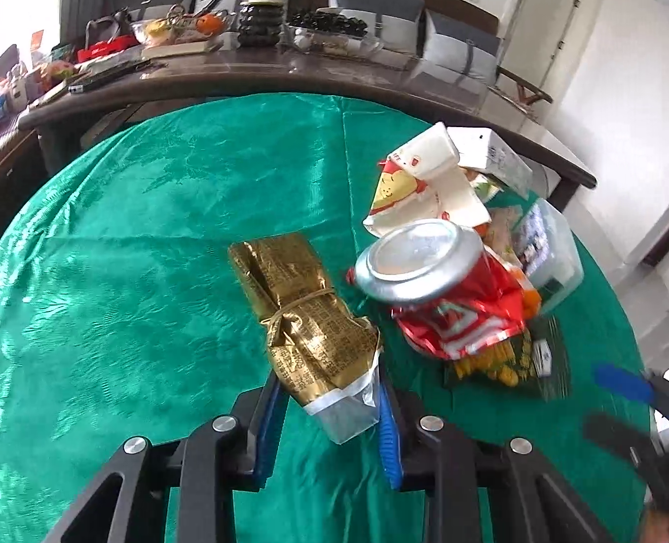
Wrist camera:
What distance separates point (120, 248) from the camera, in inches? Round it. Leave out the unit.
6
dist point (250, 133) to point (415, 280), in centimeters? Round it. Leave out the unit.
24
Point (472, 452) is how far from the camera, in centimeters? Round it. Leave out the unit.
6
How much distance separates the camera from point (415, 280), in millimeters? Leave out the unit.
133
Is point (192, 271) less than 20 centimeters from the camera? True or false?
true
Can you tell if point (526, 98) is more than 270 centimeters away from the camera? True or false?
false
